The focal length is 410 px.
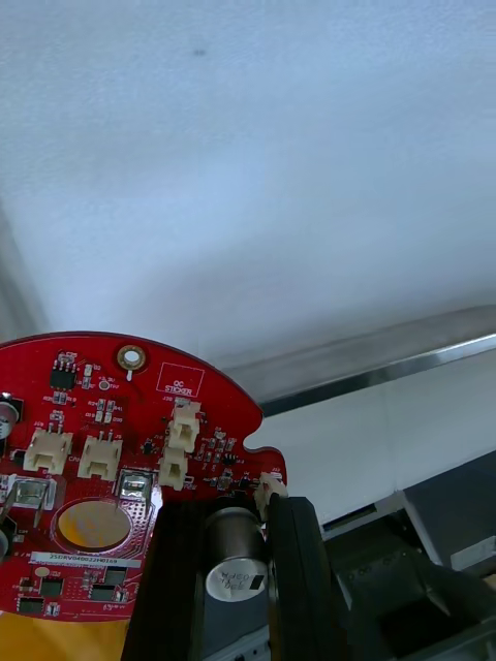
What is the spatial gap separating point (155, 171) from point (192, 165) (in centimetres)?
1.7

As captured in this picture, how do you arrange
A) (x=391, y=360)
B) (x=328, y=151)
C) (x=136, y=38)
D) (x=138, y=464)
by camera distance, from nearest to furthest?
1. (x=138, y=464)
2. (x=136, y=38)
3. (x=328, y=151)
4. (x=391, y=360)

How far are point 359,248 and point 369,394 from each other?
102 millimetres

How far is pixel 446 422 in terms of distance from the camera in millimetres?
296

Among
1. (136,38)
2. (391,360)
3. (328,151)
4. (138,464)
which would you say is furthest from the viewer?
(391,360)

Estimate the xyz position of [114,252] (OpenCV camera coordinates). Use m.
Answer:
(-0.058, -0.032, 0.189)

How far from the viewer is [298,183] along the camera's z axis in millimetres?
195

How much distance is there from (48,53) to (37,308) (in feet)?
0.35

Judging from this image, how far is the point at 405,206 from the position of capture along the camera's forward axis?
0.695 feet

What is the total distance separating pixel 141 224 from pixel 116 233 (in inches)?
0.47

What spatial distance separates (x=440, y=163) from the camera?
20.7 centimetres

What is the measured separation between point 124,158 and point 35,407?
0.395 feet

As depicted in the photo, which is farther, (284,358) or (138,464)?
(284,358)

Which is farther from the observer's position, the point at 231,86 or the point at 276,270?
the point at 276,270

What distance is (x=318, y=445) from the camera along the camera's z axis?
10.75 inches

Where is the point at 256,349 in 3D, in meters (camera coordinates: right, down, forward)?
(0.010, 0.016, 0.227)

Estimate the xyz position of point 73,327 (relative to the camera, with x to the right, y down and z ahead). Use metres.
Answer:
(-0.081, 0.004, 0.199)

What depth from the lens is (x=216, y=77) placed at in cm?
17.0

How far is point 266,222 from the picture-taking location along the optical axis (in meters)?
0.20

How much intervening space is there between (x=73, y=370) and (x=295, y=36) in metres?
0.17

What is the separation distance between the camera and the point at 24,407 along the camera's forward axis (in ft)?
0.31

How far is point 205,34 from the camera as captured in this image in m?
0.16

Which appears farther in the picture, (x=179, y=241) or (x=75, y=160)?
(x=179, y=241)
